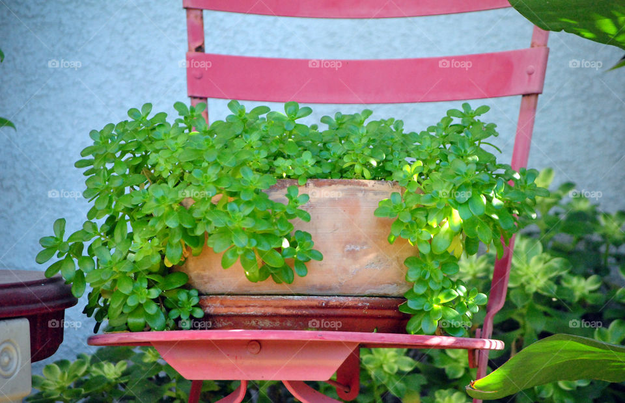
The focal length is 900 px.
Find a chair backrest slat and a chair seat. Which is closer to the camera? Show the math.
Chair backrest slat: at (366, 78), depth ~ 110.1 cm
Chair seat: at (273, 350), depth ~ 76.8 cm
Compare the depths: 76.8 < 110.1
Closer to the camera: chair seat
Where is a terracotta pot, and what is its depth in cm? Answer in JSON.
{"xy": [334, 240], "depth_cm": 82.9}
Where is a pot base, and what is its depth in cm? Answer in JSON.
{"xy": [303, 312], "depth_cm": 81.5}
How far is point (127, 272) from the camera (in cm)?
82.1
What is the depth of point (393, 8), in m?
1.08
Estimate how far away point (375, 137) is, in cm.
89.2
